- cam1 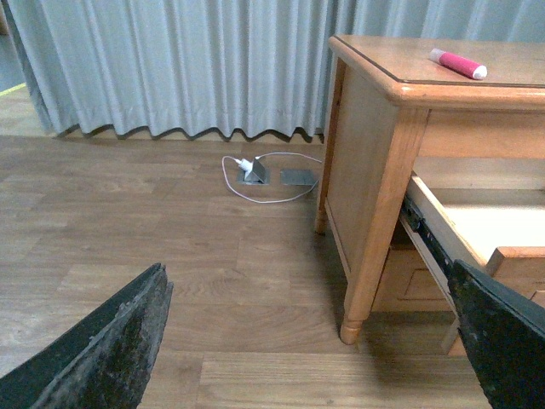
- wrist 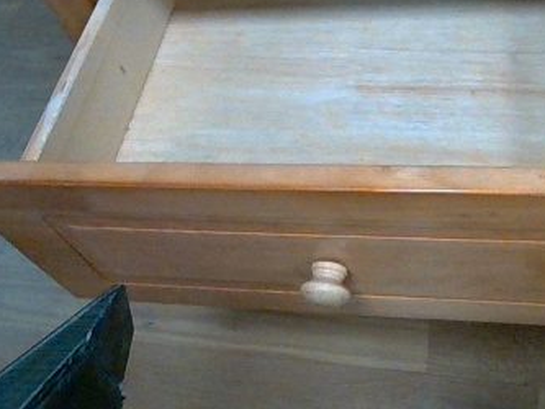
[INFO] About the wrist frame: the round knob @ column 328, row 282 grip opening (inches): 0.8
